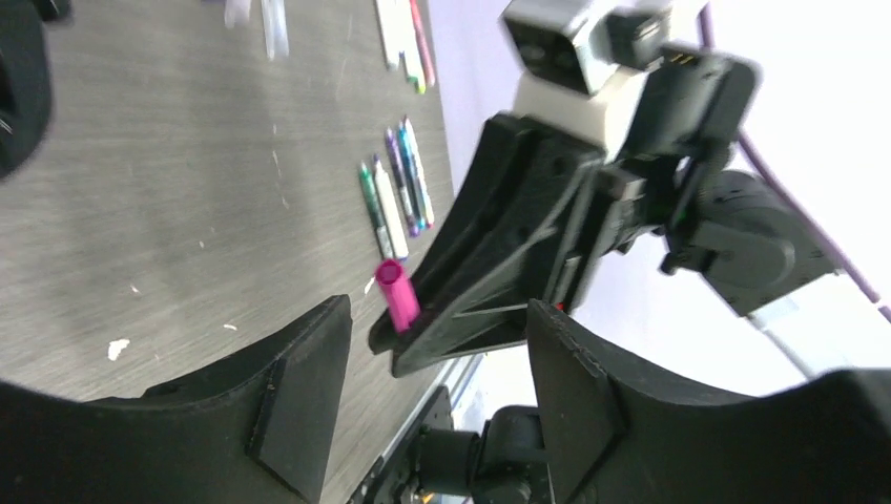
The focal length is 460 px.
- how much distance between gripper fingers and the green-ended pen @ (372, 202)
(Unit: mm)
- approximately 292 millimetres
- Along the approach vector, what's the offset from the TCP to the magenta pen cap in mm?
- approximately 25 millimetres
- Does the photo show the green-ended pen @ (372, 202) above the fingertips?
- yes
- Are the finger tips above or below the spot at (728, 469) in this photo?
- above
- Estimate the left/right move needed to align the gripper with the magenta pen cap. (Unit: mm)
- 17 millimetres to the left
